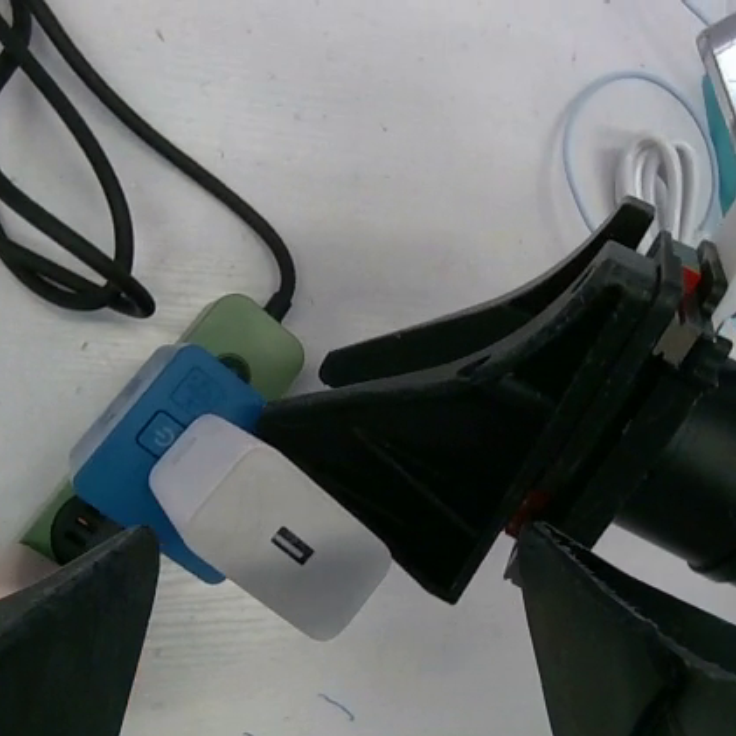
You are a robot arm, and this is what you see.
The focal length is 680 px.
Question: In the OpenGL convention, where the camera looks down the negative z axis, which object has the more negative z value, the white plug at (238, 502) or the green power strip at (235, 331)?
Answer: the green power strip

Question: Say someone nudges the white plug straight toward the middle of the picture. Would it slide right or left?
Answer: right

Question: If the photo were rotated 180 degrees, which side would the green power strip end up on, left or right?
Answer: right

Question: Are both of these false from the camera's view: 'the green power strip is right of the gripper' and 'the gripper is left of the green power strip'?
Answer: yes

